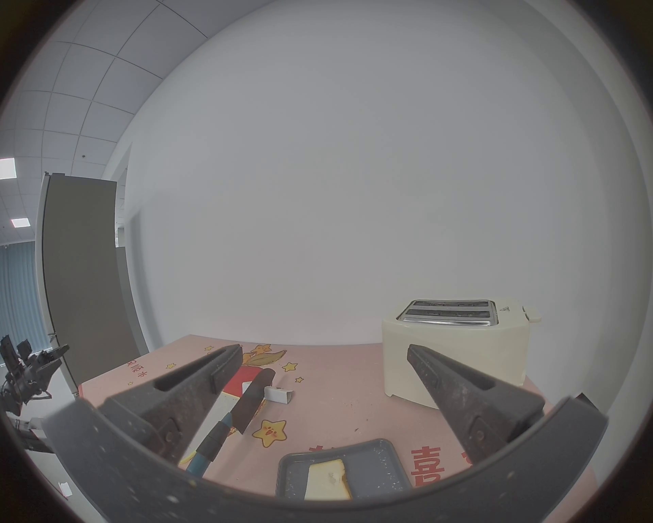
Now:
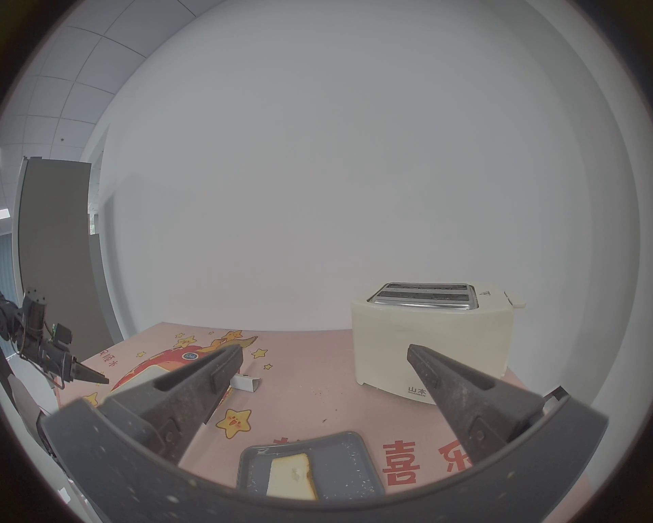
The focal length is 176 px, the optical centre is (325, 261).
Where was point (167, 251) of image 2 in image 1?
[197, 268]
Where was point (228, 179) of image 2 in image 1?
[256, 202]
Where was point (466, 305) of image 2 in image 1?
[487, 322]
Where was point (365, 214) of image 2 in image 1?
[389, 233]
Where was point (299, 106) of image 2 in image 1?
[321, 130]
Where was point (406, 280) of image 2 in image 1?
[430, 295]
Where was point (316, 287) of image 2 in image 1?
[344, 303]
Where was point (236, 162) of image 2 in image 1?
[263, 185]
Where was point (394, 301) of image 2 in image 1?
[420, 318]
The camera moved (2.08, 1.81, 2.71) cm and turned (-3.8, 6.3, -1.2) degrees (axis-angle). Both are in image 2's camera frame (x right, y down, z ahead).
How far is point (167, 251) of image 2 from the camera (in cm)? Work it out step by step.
Same point in image 1: (197, 268)
Lens distortion: too large to triangulate
Depth by eye ≈ 57.6 cm
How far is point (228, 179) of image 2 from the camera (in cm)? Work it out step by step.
Same point in image 1: (256, 202)
Lens distortion: too large to triangulate
Depth by eye ≈ 48.3 cm
